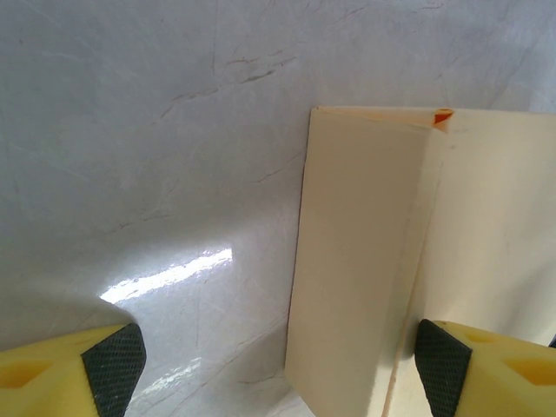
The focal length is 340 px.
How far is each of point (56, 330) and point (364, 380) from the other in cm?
8.0

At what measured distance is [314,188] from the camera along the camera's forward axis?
102 mm

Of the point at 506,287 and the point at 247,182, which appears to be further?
the point at 506,287

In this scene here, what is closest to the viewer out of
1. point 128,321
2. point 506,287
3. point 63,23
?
point 63,23

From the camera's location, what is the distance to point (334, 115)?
0.302 feet

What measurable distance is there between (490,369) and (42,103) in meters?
0.099

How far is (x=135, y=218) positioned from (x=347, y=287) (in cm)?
5.9

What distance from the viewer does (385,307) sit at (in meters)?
0.085

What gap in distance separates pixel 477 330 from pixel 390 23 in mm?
92

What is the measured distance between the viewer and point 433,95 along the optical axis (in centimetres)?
13.0

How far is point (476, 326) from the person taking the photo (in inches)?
4.77

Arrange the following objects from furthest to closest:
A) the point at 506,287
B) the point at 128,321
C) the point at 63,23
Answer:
the point at 506,287
the point at 128,321
the point at 63,23

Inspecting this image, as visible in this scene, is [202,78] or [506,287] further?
[506,287]

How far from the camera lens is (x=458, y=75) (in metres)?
0.135

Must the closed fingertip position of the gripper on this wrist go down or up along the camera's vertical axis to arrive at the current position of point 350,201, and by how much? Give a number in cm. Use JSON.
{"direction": "up", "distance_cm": 3.7}

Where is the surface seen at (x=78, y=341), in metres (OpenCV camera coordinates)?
(-0.044, 0.030, 0.076)

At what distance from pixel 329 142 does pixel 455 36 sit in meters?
0.077

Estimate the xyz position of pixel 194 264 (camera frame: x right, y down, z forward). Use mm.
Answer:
(-22, 15, 95)

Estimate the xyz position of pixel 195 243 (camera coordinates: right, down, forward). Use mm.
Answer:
(-21, 9, 93)

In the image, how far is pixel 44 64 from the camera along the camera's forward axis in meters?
0.063

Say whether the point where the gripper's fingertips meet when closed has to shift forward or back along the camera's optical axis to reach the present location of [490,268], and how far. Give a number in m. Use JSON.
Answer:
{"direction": "forward", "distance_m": 0.019}

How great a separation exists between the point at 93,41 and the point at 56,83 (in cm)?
1.1

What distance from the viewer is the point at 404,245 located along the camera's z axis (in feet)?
0.260

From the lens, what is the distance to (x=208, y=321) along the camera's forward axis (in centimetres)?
10.4

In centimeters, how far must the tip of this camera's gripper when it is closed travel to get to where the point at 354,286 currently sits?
2.6

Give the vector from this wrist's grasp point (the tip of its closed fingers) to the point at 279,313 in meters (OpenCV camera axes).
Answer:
(0.001, 0.002, 0.028)

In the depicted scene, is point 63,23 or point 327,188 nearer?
point 63,23
